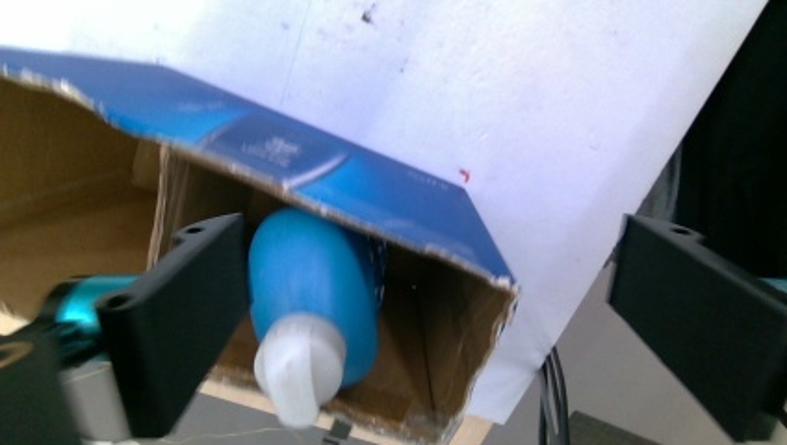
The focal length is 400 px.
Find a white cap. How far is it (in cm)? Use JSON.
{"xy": [299, 360], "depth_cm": 13.9}
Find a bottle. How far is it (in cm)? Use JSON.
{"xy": [316, 262], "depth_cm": 16.2}
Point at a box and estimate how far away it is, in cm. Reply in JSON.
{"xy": [249, 162], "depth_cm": 16.3}
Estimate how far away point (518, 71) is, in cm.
29.5
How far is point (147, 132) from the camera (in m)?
0.15
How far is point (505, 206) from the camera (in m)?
0.33
